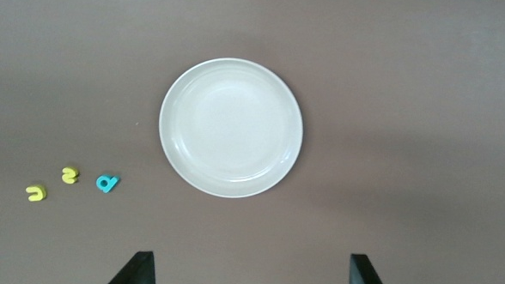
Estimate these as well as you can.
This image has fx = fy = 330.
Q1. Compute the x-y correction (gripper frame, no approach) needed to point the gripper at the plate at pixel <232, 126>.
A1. Left 5.0 cm, then up 4.3 cm

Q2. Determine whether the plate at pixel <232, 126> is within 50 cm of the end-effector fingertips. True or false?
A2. True

